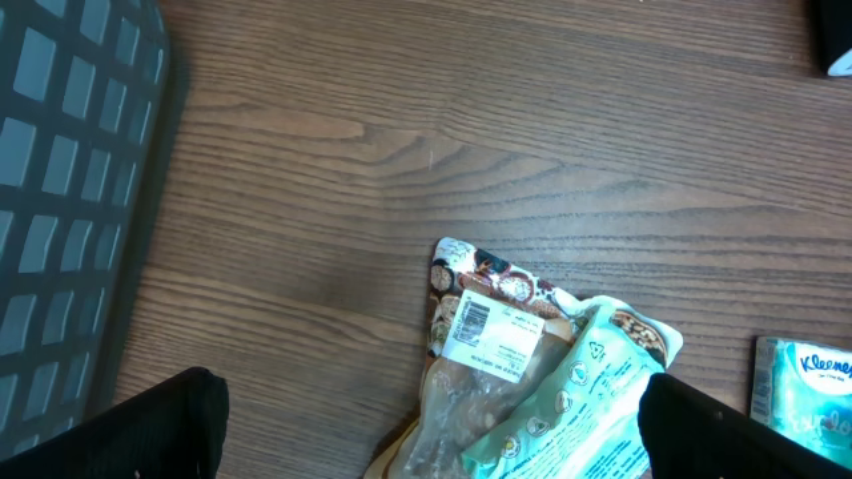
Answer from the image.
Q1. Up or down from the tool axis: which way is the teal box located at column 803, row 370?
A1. You'd move down.

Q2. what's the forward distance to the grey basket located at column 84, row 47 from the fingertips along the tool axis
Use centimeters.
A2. Roughly 13.6 cm.

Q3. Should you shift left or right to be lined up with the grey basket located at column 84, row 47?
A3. Left.

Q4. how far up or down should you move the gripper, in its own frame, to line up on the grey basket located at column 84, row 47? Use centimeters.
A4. Go 6.6 cm up.

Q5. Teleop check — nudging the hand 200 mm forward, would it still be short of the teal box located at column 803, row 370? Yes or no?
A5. No.

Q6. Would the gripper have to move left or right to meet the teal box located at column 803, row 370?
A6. Right, judging by the image.

